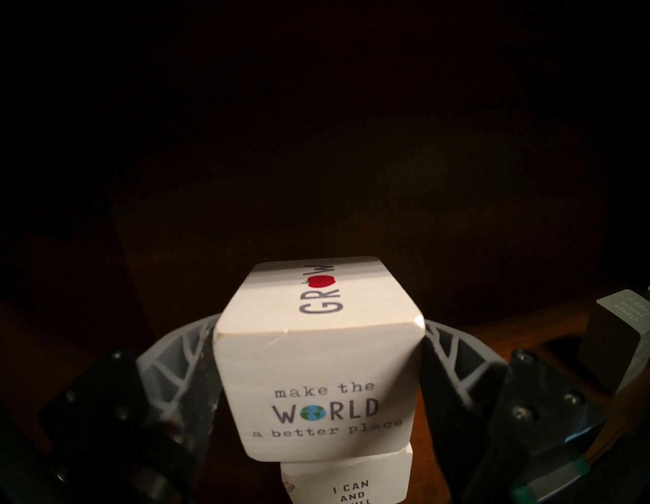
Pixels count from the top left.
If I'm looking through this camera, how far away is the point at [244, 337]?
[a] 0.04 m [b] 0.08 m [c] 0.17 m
[b] 0.08 m
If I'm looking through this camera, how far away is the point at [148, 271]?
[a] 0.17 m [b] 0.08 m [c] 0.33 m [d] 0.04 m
[c] 0.33 m
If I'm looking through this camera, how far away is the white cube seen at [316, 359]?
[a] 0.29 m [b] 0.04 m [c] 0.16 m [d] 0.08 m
[d] 0.08 m
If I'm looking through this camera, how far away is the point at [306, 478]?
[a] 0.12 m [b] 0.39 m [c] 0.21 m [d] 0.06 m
[a] 0.12 m
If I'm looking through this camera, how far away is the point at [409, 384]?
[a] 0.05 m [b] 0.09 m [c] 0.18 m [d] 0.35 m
[b] 0.09 m
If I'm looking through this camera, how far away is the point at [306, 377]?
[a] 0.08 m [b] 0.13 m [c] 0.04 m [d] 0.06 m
[a] 0.08 m
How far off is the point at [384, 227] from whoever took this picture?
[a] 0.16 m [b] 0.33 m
[b] 0.33 m
